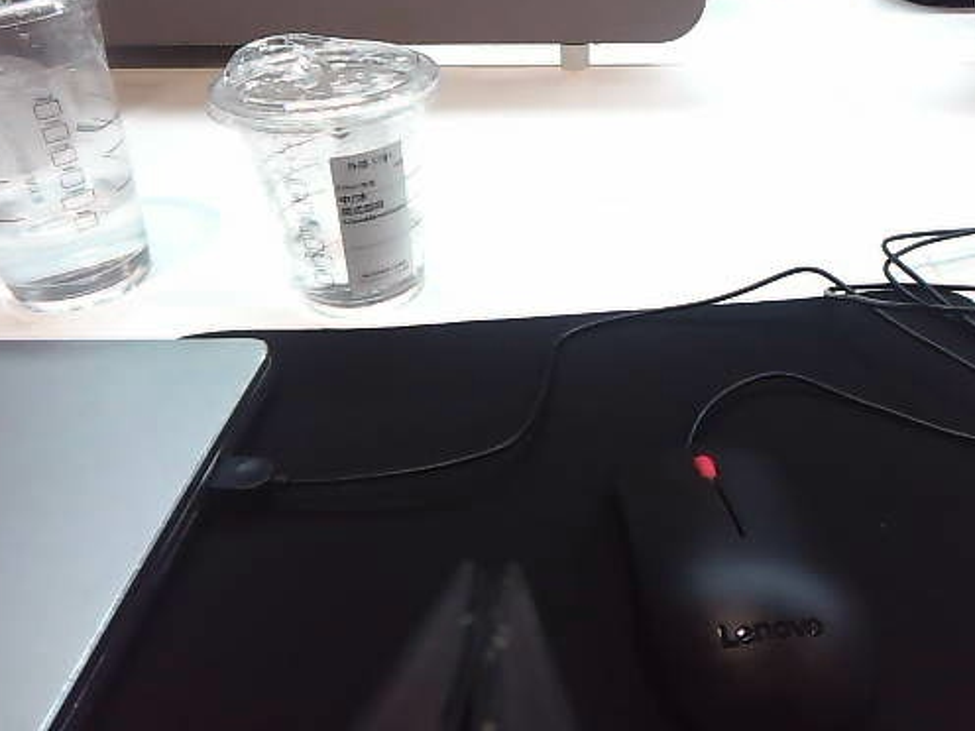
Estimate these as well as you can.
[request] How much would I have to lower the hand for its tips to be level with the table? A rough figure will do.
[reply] about 0.15 meters
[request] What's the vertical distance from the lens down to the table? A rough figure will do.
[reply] about 0.22 meters
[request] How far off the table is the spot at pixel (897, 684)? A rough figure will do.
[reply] about 0.00 meters
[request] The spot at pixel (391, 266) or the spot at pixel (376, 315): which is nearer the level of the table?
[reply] the spot at pixel (376, 315)
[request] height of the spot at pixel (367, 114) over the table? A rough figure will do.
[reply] about 0.10 meters
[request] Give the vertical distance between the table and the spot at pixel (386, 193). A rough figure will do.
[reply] about 0.06 meters
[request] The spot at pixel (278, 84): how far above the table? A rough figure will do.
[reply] about 0.11 meters
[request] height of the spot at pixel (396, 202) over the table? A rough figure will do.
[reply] about 0.06 meters
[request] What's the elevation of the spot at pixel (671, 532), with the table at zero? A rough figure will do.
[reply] about 0.03 meters
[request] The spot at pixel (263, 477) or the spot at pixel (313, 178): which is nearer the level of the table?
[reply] the spot at pixel (263, 477)
